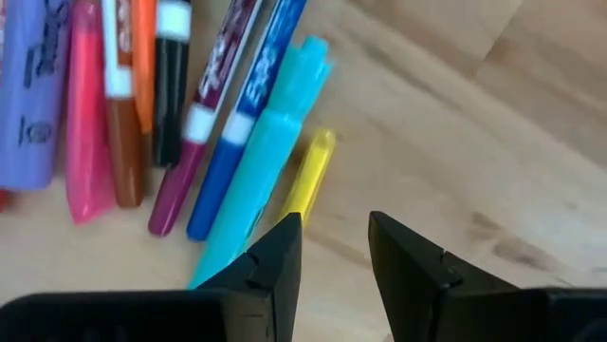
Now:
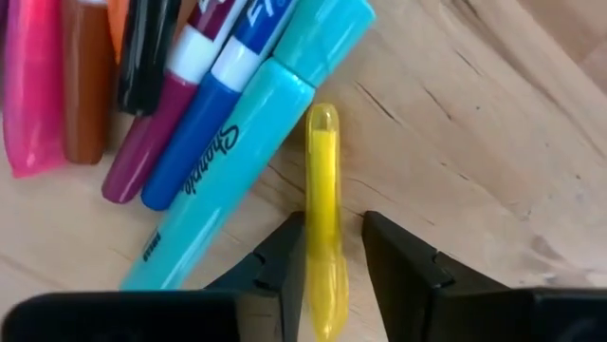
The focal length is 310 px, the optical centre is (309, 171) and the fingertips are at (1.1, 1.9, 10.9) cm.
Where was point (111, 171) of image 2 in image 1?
[154, 211]
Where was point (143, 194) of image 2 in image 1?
[188, 229]
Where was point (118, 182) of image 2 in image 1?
[159, 219]
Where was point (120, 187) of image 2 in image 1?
[162, 223]
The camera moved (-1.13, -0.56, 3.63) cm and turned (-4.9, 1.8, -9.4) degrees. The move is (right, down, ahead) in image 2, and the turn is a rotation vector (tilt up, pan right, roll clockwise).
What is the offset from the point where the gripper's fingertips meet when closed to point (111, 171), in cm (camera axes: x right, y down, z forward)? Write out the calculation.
Same point in image 1: (154, 211)
Lens distortion: small
Without the rotation = (154, 211) rotated by (4.9, -1.8, 9.4) degrees = (140, 158)
Parallax in x = 140 - 111 = 29 px
Pixels from centre = 140 - 309 = -169 px
Depth = (focal length · move right - pixels from centre · move ahead) / parallax = (310 · (-1.13) - (-169) · 3.63) / 29 = (-350.3 - (-613.47)) / 29 = 263.17 / 29 = 9.1 cm
Right of the camera = (x - centre x) · depth / focal length = (111 - 309) · 9.1 / 310 = -5.8 cm
Down from the camera = (y - centre y) · depth / focal length = (171 - 171) · 9.1 / 310 = 0.0 cm
From the fingertips = (right, down, depth) - fingertips = (-5.8, 0.0, 9.1) - (1.1, 1.9, 10.9) = (-6.9, -1.9, -1.8) cm
Is that point where the fingertips would close? no
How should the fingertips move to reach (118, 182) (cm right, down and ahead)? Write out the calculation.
Same point in image 1: (159, 219)
Lens distortion: small
Without the rotation = (159, 219) rotated by (4.9, -1.8, 9.4) degrees = (144, 167)
Parallax in x = 144 - 118 = 26 px
Pixels from centre = 144 - 309 = -165 px
Depth = (focal length · move right - pixels from centre · move ahead) / parallax = (310 · (-1.13) - (-165) · 3.63) / 26 = (-350.3 - (-598.95)) / 26 = 248.65 / 26 = 9.6 cm
Right of the camera = (x - centre x) · depth / focal length = (118 - 309) · 9.6 / 310 = -5.9 cm
Down from the camera = (y - centre y) · depth / focal length = (182 - 171) · 9.6 / 310 = 0.3 cm
From the fingertips = (right, down, depth) - fingertips = (-5.9, 0.3, 9.6) - (1.1, 1.9, 10.9) = (-7.0, -1.6, -1.3) cm
Is that point where the fingertips would close? no
